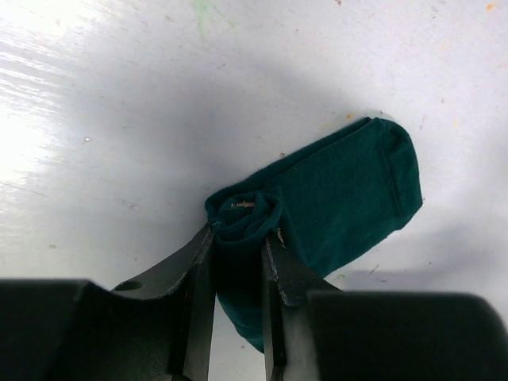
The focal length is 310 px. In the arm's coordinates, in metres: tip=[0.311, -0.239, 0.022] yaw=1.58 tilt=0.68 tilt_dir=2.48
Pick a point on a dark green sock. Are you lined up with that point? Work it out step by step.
Dark green sock: pixel (336, 196)
Going straight down, the gripper lands at: (240, 229)
Error right in the picture ≈ 0.060 m
Error up in the picture ≈ 0.006 m
Picture right, in the arm's axes = (cos(yaw), sin(yaw)) = (cos(1.58), sin(1.58)) = (-0.009, 1.000)
Picture up, in the arm's axes = (-sin(yaw), cos(yaw)) = (-1.000, -0.009)
Move = error right × picture right + error up × picture up = 0.060 × (-0.009, 1.000) + 0.006 × (-1.000, -0.009) = (-0.007, 0.060) m
Goal = tip + move = (0.311, -0.239) + (-0.007, 0.060) = (0.304, -0.179) m
Length of the move = √((-0.007)² + 0.060²) = 0.060 m
Lined up (within 0.02 m)? 0.060 ≥ 0.02, so no
